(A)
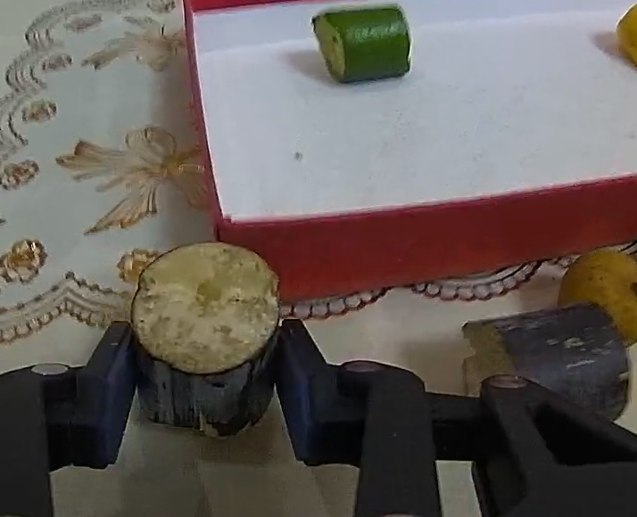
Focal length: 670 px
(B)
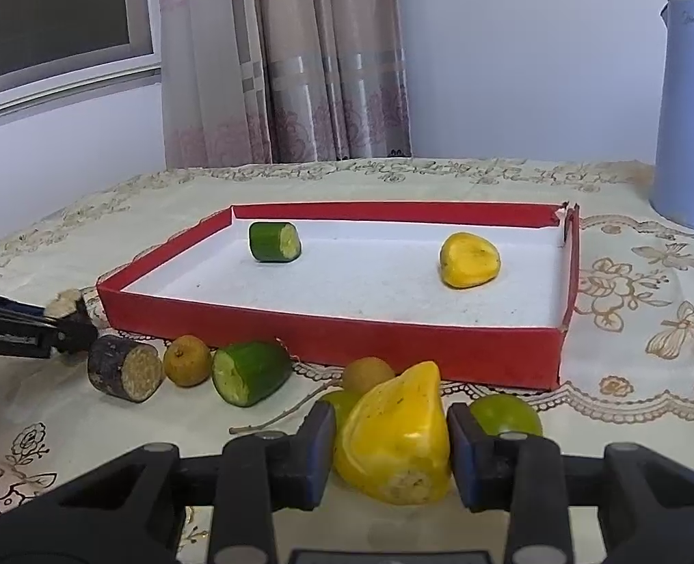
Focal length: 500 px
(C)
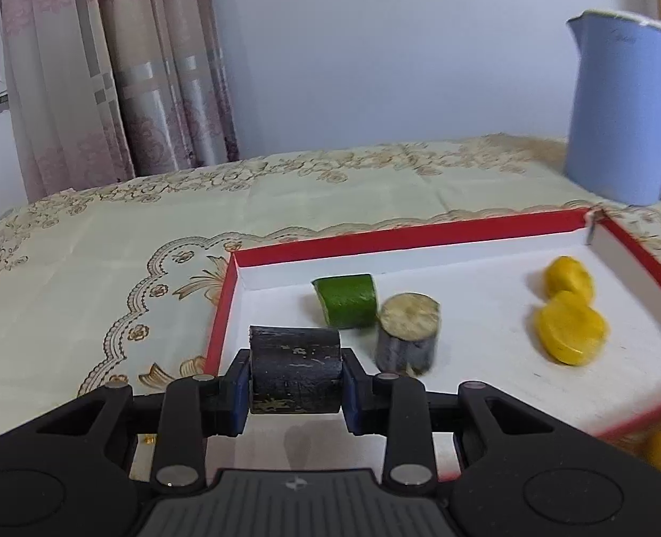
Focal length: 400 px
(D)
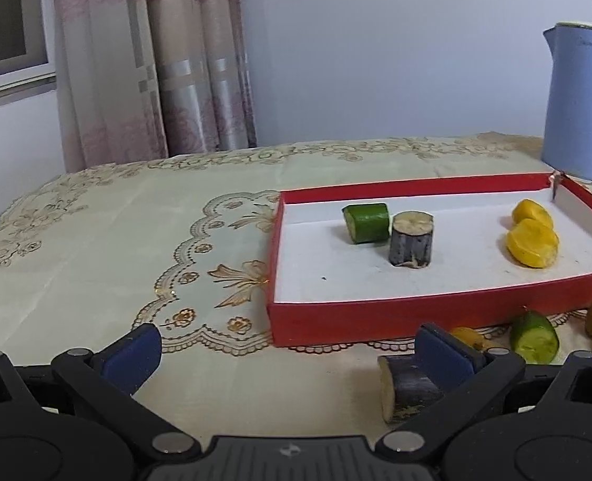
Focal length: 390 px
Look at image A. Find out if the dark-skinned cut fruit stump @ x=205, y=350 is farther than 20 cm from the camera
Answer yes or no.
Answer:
No.
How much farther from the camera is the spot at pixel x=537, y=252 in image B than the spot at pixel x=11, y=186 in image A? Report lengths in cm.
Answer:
12.8 cm.
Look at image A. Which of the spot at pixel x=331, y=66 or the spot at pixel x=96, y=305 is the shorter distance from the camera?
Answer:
The spot at pixel x=96, y=305.
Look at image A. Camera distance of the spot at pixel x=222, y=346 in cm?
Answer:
Around 13.2 cm.
